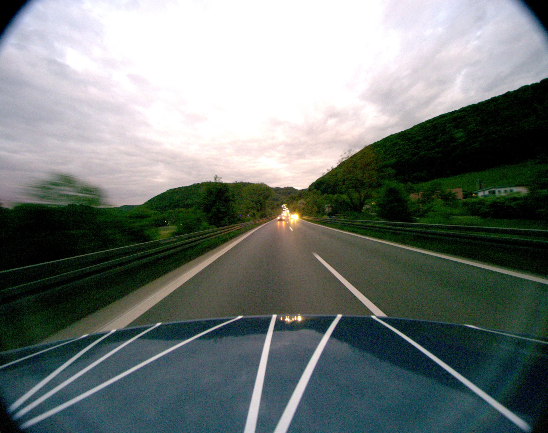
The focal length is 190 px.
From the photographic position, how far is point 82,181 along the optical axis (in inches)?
412

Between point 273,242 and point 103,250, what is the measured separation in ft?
31.6

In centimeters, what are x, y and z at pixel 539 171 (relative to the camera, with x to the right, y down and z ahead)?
(6084, -1073, 4435)

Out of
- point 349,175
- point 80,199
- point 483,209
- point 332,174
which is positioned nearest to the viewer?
point 80,199

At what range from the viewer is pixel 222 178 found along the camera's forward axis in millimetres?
42320

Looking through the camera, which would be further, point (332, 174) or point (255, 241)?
point (332, 174)

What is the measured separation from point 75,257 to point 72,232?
131 centimetres

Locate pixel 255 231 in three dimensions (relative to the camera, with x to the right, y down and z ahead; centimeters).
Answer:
(-209, 138, 2041)

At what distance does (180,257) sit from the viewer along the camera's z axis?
730 centimetres

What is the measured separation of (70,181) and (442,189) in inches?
3674

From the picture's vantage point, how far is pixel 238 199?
40752 millimetres

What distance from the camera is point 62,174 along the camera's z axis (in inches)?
378

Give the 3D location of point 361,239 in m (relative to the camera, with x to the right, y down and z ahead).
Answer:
(5.40, 1.32, 11.98)

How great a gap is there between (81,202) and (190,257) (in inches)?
278

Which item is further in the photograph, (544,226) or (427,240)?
(544,226)

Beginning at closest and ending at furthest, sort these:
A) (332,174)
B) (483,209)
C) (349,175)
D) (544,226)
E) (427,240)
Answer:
1. (427,240)
2. (332,174)
3. (349,175)
4. (544,226)
5. (483,209)

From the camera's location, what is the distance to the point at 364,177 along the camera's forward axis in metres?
35.8

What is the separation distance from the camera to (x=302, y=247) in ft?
32.5

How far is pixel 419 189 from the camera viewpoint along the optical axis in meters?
79.6

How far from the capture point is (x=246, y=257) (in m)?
7.81

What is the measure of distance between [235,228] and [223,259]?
10.1 m

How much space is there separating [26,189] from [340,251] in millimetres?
14547
